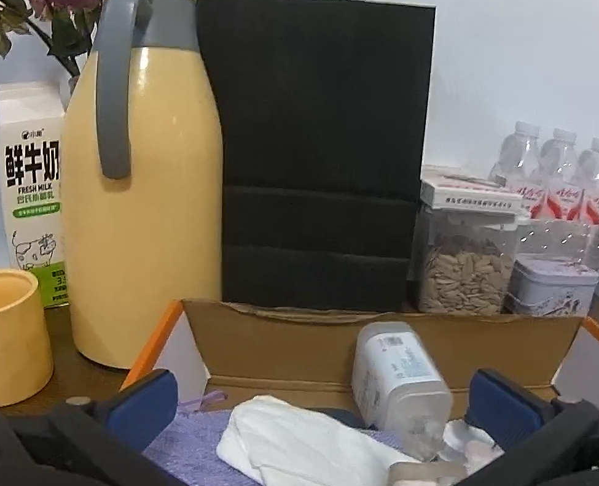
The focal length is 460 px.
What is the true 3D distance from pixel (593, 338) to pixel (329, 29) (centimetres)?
Around 36.9 centimetres, point to point.

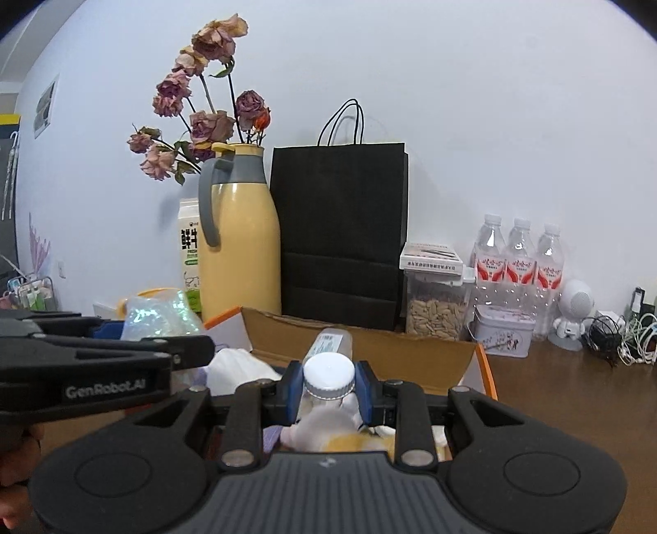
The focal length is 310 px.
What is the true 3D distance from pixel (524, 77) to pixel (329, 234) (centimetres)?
Around 53.4 centimetres, point to point.

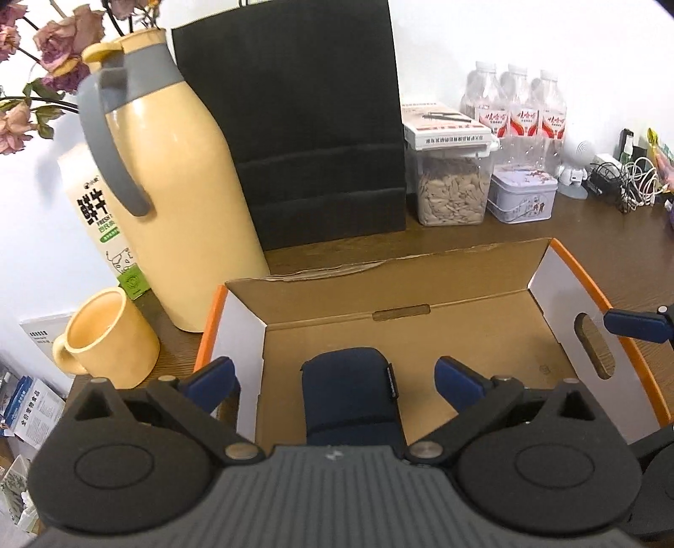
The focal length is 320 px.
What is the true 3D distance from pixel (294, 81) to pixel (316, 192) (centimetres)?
Around 14.5 centimetres, point to point.

